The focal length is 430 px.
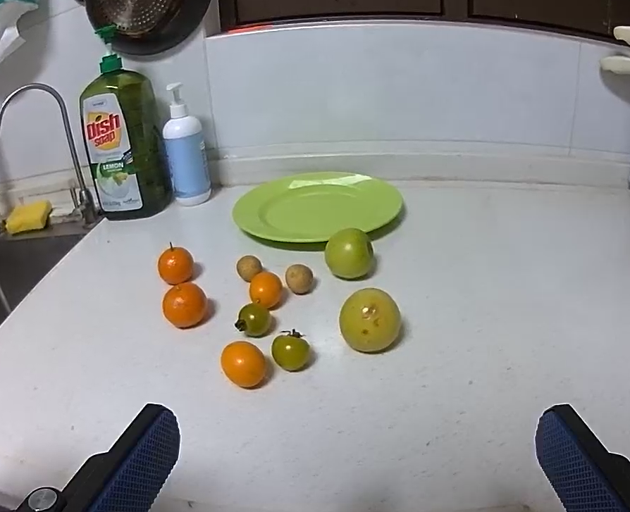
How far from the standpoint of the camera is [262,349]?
35.5 cm

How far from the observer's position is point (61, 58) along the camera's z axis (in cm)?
62.3

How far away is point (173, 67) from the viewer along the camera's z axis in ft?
2.064

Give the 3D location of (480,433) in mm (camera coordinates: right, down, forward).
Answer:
(110, 119, 258)

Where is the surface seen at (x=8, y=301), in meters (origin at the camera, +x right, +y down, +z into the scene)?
(-0.653, 0.084, 0.748)

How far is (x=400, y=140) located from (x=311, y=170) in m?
0.149

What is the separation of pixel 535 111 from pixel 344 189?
0.333 meters

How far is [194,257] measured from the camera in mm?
506

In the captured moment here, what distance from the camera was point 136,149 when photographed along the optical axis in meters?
0.579

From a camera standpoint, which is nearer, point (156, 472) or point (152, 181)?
point (156, 472)

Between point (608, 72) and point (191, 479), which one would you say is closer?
point (191, 479)

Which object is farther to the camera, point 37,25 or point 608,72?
point 37,25

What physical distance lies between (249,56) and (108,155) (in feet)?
0.837

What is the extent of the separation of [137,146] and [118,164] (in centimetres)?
3.9

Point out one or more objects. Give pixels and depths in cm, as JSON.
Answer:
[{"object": "counter", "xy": [493, 286], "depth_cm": 40.4}, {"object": "spotted yellow-green fruit", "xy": [370, 320], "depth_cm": 31.9}, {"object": "green plate", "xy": [318, 213], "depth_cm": 57.1}, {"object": "small orange", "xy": [266, 289], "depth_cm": 39.2}, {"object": "green apple", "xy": [349, 253], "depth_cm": 41.4}]

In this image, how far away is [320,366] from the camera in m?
0.332

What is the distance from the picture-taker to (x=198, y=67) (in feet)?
2.055

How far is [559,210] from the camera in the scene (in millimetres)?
550
